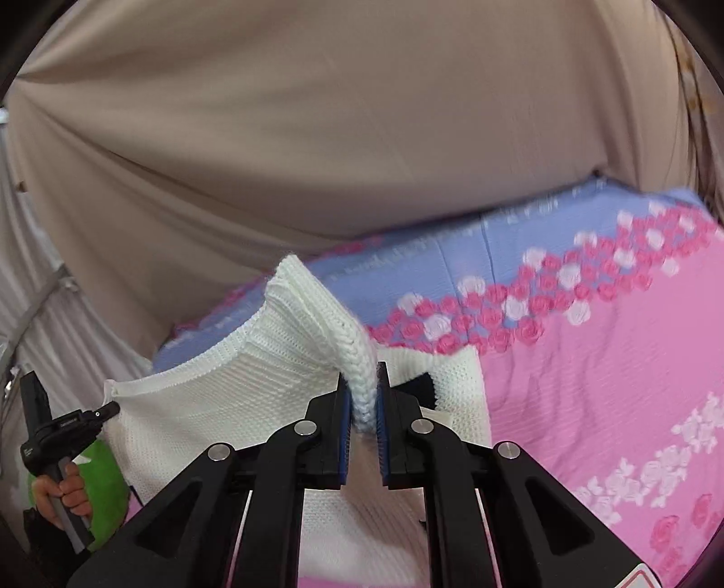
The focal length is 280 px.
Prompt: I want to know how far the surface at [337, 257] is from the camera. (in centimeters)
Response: 58.1cm.

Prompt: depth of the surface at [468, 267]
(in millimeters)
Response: 375mm.

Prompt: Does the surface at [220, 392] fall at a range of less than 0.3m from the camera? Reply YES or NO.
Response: YES.

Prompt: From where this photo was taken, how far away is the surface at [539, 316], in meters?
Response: 0.280m.

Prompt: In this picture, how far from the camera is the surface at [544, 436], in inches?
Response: 7.8in.

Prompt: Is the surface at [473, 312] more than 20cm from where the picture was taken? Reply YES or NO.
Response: YES.

